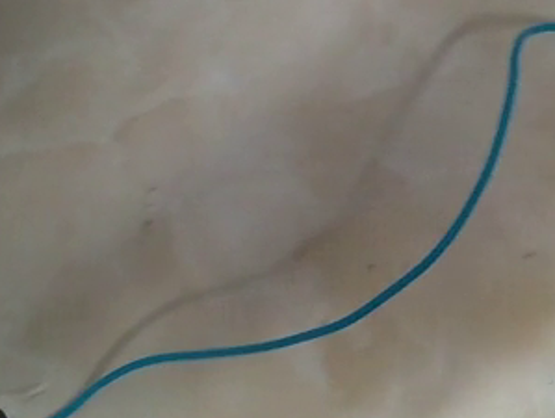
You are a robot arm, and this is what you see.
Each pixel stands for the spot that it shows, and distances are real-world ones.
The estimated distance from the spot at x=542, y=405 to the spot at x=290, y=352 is 5.7cm.
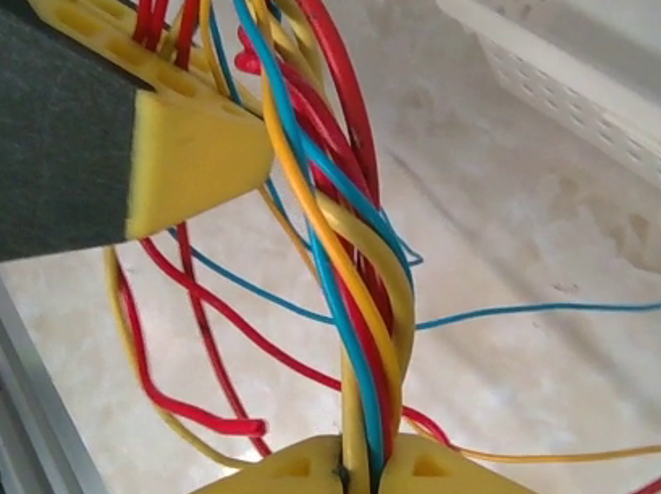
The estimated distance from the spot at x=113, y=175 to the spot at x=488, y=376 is 19.7cm.
